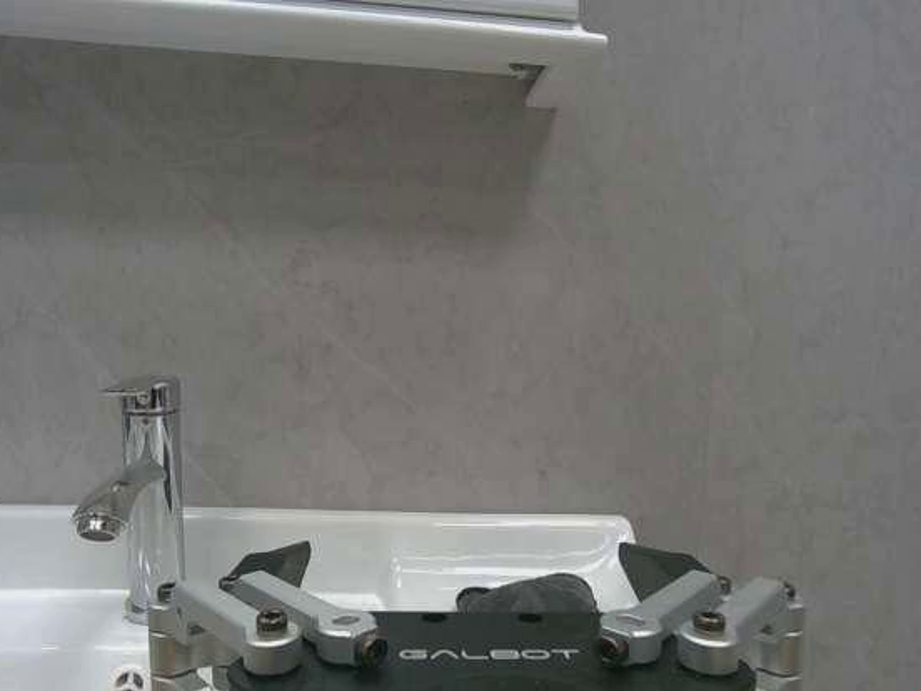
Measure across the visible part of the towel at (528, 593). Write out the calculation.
Real size ≈ 10.6 cm
Edges: (461, 593), (593, 593)
Apparent size = 593 - 461 = 132 px
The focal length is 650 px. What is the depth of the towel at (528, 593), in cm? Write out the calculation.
Distance = focal length * real size / apparent size = 650 * 10.6 / 132 = 52.2 cm
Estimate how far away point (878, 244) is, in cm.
61.0
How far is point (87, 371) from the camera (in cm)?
56.0
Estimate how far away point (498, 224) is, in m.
0.576
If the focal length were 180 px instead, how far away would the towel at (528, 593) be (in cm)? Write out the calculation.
Distance = focal length * real size / apparent size = 180 * 10.6 / 132 = 14.5 cm
